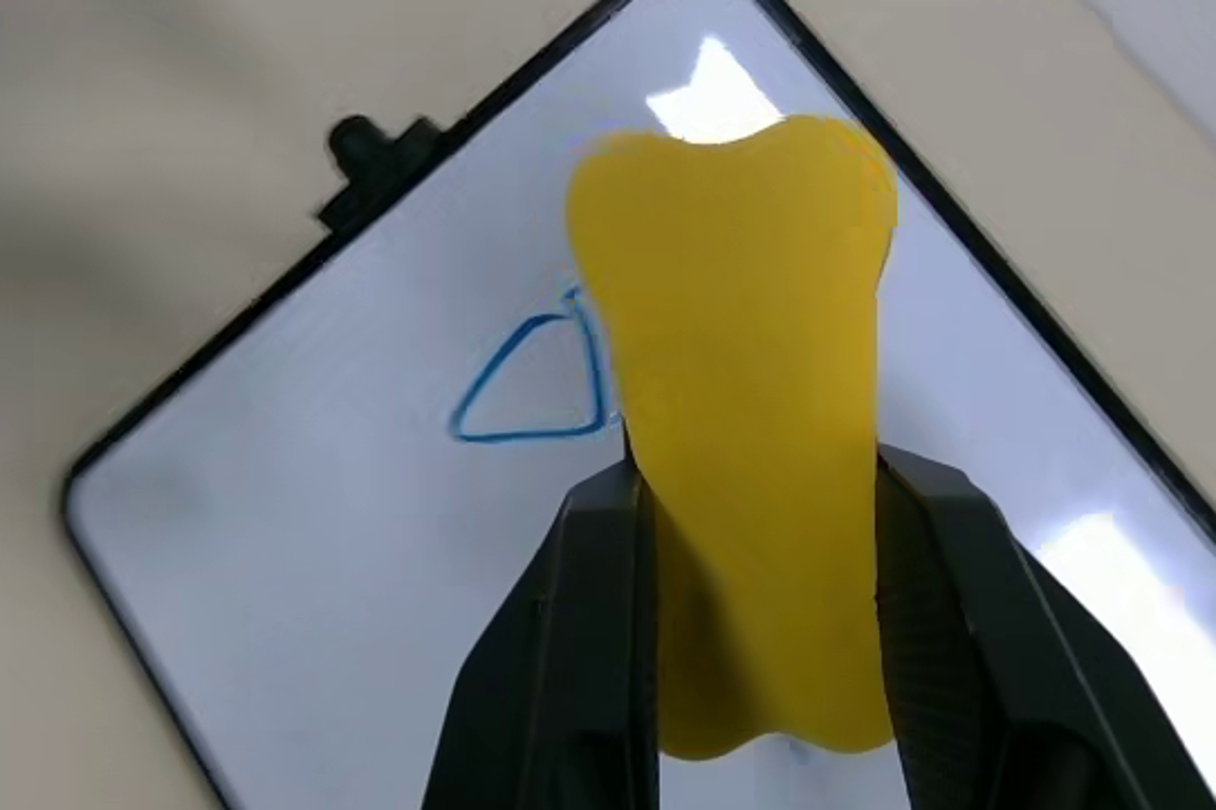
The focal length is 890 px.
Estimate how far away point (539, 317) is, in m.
0.198
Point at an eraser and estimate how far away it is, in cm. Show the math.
Location: (739, 474)
Edge pixels: (729, 142), (754, 736)
Size in the image = sqrt((754 - 729)**2 + (736 - 142)**2) = 595 px
Physical size ~ 6.4 cm
Depth = focal length * physical size / size in the image = 890 * 6.4 / 595 = 9.6 cm
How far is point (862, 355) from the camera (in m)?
0.093
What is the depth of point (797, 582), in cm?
9.1
